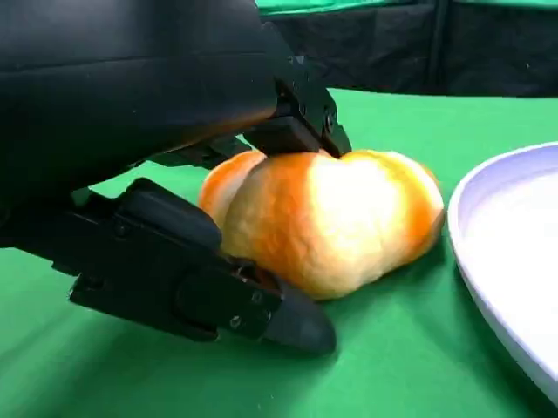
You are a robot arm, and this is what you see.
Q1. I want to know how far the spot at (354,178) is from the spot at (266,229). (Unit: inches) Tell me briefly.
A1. Close to 1.3 in.

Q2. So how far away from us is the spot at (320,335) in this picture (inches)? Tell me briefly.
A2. Roughly 4.0 in.

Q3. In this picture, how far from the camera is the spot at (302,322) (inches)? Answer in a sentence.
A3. Its depth is about 3.8 in.

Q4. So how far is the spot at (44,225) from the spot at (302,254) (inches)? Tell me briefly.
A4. 2.7 in or so.

